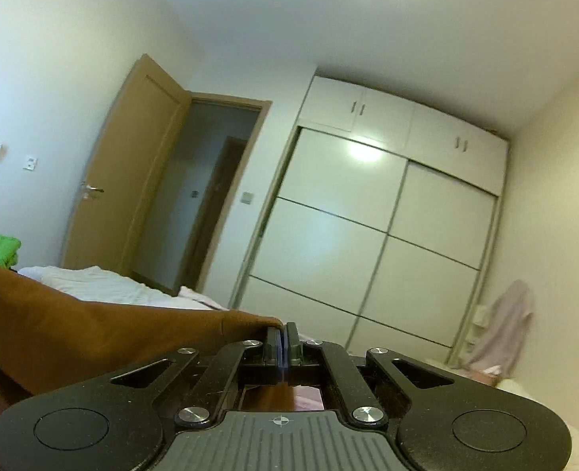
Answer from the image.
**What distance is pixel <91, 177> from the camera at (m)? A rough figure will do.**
2.02 m

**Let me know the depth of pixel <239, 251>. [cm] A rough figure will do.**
233 cm

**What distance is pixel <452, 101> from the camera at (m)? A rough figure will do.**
2.09 m

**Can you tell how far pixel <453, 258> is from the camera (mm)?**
2020 mm

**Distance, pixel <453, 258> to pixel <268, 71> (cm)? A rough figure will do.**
228 cm

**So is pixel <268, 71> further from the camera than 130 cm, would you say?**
Yep

